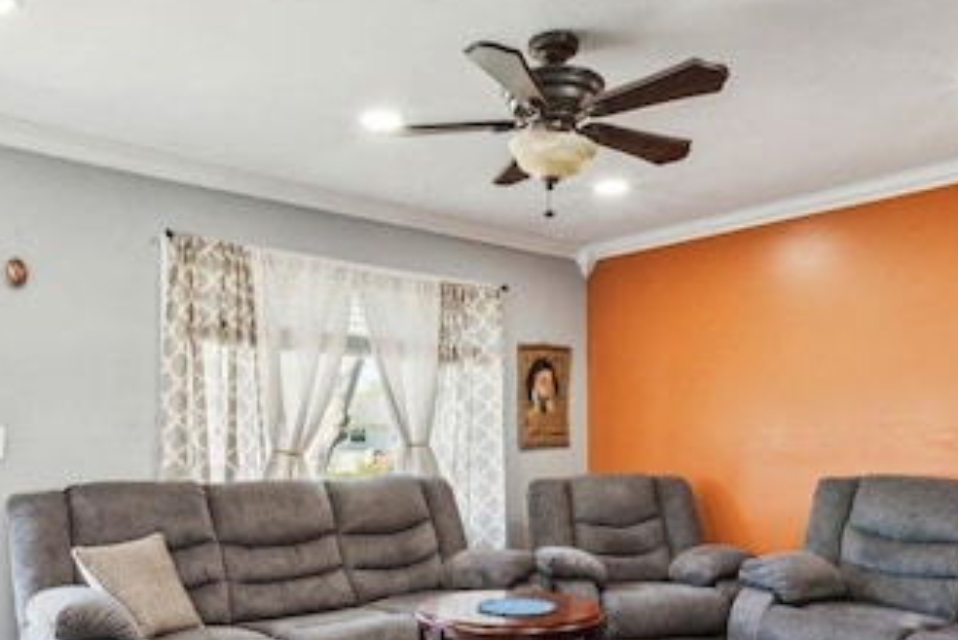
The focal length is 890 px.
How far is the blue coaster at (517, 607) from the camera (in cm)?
297.9
